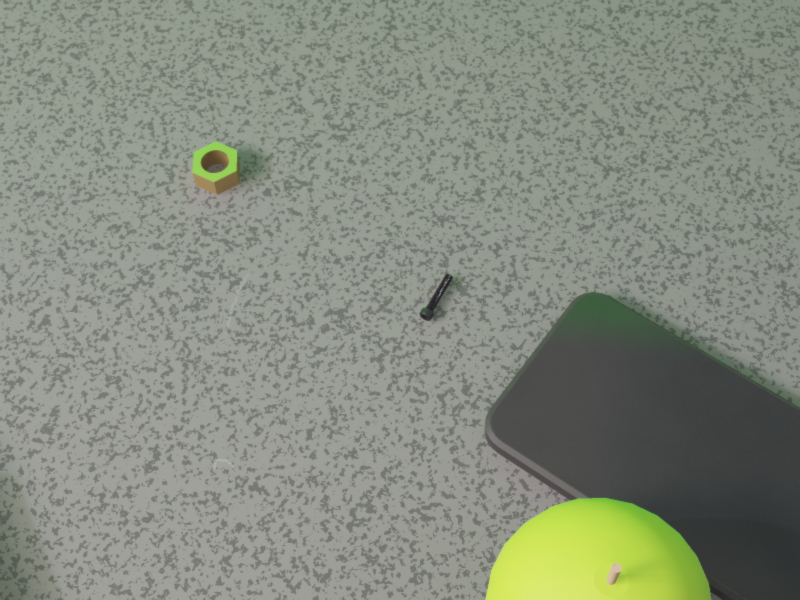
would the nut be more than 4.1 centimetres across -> No.
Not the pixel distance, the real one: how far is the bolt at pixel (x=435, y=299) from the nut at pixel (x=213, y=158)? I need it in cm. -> The distance from the bolt at pixel (x=435, y=299) to the nut at pixel (x=213, y=158) is 10.2 centimetres.
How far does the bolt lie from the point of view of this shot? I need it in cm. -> The bolt sits 42.4 centimetres from the camera.
